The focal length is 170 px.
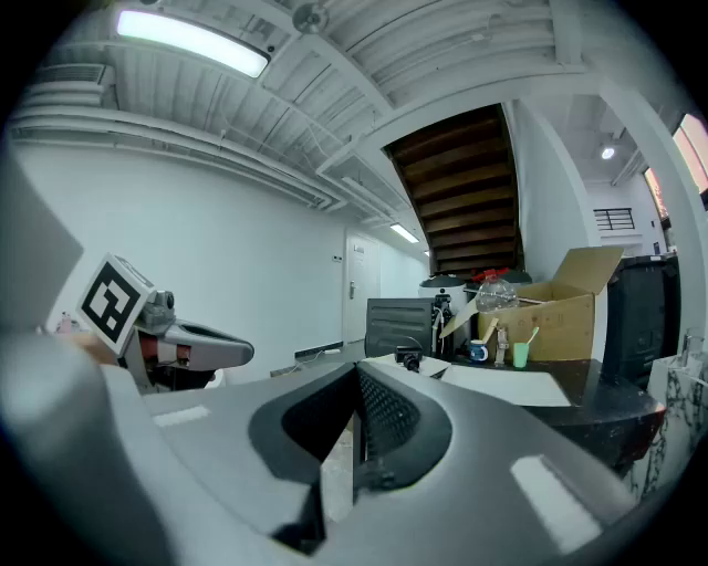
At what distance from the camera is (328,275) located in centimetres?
257.8

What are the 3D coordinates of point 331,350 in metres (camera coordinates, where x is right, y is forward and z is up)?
(-0.396, 2.426, -1.098)

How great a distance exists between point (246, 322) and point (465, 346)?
215.9 centimetres

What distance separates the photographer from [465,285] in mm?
1540

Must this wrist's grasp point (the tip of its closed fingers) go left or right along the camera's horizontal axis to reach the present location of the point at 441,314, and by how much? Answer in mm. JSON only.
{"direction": "right", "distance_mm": 534}

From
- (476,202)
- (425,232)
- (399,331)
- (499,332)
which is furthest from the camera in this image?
(425,232)

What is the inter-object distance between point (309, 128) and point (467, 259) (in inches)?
105.94

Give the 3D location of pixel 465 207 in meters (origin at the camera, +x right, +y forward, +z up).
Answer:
(1.286, 1.696, 0.863)

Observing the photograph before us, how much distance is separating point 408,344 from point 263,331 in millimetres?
1631

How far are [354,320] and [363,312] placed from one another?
0.273 metres

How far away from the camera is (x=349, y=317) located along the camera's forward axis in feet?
9.340

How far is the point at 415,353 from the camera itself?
66.5 centimetres

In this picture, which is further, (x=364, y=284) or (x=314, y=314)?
(x=364, y=284)

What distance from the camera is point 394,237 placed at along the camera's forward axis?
4.130m

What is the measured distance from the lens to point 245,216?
167.6 centimetres

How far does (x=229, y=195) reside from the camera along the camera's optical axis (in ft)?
5.005

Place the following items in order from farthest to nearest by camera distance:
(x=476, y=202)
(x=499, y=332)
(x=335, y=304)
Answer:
(x=335, y=304)
(x=476, y=202)
(x=499, y=332)

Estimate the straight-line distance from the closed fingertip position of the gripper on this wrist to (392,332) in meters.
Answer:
1.092

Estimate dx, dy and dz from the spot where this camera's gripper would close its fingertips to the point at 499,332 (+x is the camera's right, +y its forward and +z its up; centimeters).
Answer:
(62.2, 46.8, -17.5)

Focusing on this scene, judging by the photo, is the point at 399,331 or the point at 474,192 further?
the point at 474,192

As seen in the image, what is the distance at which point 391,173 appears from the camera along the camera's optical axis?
182.0 cm

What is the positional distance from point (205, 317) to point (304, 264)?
4.539 feet

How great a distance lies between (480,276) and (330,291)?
6.803 ft

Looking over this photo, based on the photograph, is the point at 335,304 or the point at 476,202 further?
the point at 335,304

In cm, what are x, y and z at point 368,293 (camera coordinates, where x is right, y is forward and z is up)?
(23.5, 330.7, -27.9)

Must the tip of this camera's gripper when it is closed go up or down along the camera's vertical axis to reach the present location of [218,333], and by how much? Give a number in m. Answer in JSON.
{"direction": "down", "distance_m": 0.023}

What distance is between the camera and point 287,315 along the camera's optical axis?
6.626 ft
